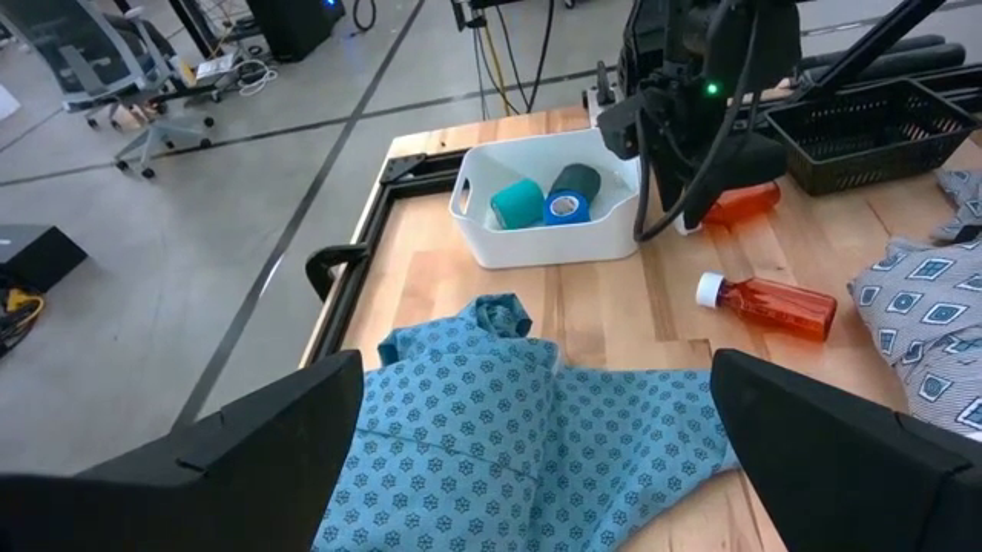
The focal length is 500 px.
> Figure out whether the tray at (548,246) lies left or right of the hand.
Hmm, right.
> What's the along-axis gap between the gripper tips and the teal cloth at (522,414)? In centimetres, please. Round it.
19 centimetres.
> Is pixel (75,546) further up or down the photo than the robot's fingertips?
In the photo, pixel (75,546) appears further down.
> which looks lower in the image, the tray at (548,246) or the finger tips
The finger tips are lower in the image.
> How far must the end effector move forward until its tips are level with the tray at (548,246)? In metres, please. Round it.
Roughly 0.39 metres.
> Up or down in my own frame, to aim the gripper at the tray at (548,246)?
Move the gripper down.
